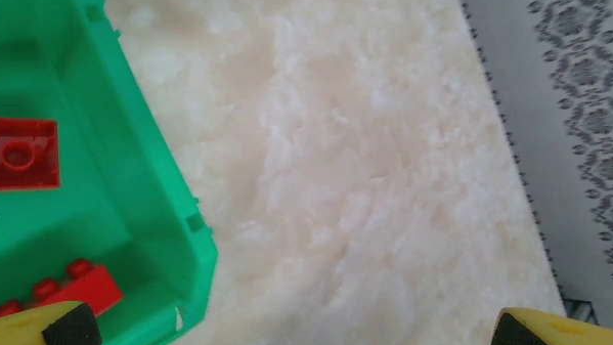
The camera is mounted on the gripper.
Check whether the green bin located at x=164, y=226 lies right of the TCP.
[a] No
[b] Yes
a
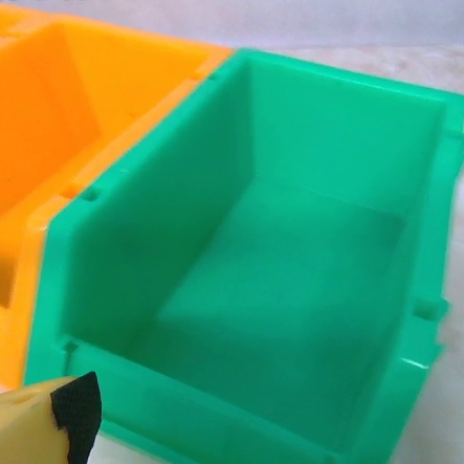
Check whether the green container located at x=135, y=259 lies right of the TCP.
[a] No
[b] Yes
a
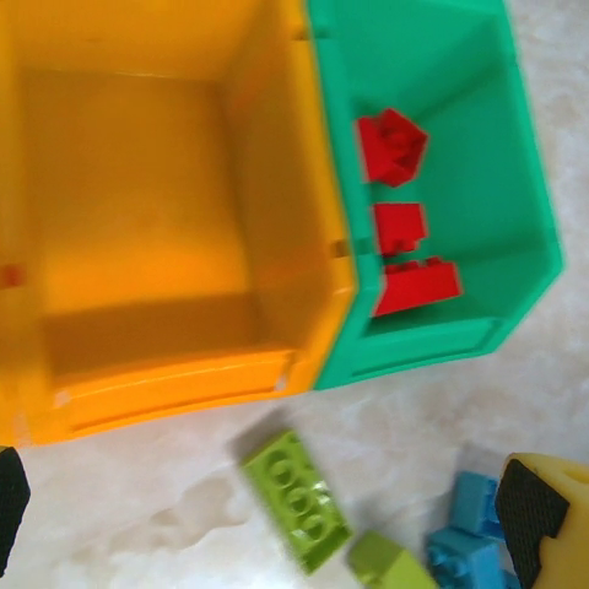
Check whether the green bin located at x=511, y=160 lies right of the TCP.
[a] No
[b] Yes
b
